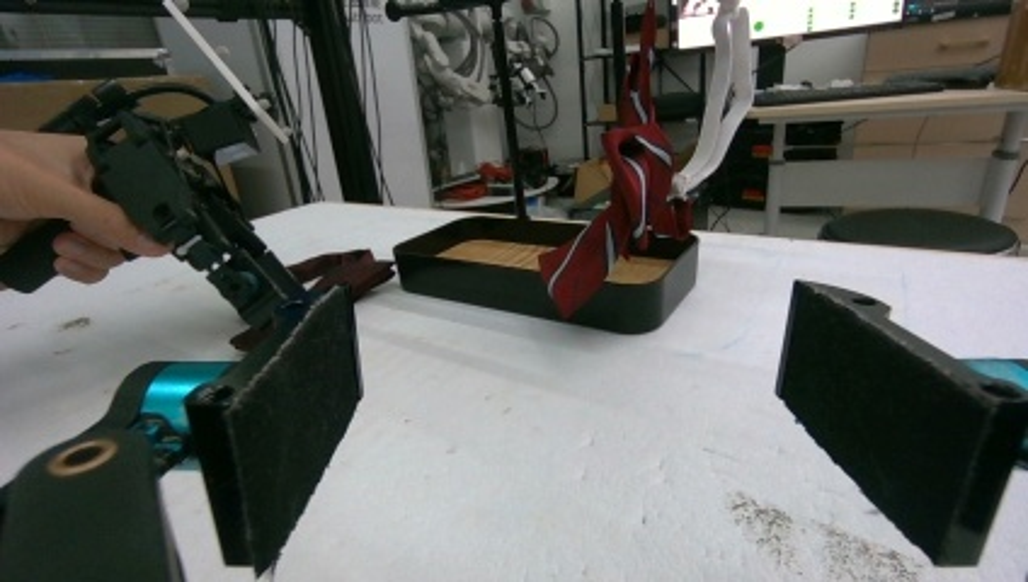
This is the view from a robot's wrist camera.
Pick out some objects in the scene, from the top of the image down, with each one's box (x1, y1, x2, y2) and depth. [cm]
- dark red cloth: [538, 0, 691, 318], 25.0 cm
- cardboard box: [626, 27, 672, 53], 277.6 cm
- white desk: [749, 90, 1028, 235], 146.1 cm
- cardboard box: [575, 160, 611, 204], 270.0 cm
- white desk: [439, 177, 558, 211], 294.3 cm
- white desk: [0, 204, 1028, 582], 21.5 cm
- black round stool: [819, 209, 1021, 255], 102.5 cm
- black rectangular tray: [393, 216, 698, 335], 28.5 cm
- dark red cloth: [230, 250, 395, 352], 37.4 cm

